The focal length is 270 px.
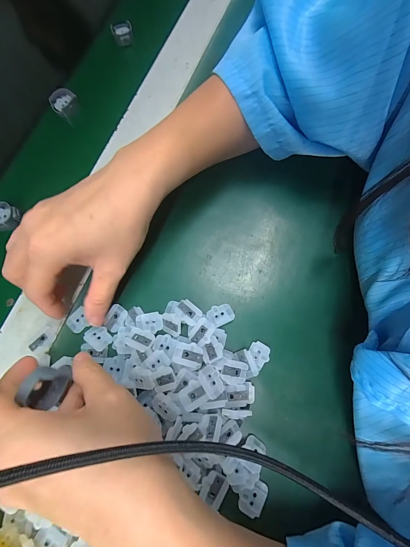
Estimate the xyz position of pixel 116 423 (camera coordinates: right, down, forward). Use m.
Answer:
(-0.046, 0.079, 0.139)

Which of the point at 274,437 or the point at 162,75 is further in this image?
the point at 162,75

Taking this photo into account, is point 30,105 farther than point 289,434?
Yes

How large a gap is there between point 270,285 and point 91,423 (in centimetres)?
17.6

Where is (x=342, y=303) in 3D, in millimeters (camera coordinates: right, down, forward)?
(118, 26, 228)

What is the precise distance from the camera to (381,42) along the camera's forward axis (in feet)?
0.516

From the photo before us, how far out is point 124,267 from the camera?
0.643ft

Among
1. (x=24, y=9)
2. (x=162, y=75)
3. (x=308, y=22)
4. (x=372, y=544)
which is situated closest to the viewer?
(x=372, y=544)

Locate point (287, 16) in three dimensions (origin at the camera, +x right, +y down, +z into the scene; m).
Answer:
(0.061, -0.188, 0.195)

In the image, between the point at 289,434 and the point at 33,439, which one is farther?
the point at 289,434

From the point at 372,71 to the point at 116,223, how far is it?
0.188 m

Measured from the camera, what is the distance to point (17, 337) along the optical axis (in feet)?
0.736

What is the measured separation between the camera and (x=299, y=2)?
193 millimetres

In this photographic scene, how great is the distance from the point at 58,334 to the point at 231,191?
0.205 metres

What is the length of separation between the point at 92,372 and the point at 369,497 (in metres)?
0.201

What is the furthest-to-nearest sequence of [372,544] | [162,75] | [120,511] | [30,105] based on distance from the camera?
1. [30,105]
2. [162,75]
3. [372,544]
4. [120,511]

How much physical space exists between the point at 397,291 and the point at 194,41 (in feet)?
1.196

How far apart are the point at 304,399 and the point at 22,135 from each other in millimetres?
1677

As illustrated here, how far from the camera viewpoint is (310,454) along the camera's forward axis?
0.649 feet

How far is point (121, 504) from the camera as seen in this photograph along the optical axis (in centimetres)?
12.0

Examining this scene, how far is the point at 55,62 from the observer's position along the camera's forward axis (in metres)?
1.037

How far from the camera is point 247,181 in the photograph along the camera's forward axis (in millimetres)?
263

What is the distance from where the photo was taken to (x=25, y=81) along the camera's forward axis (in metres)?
1.113
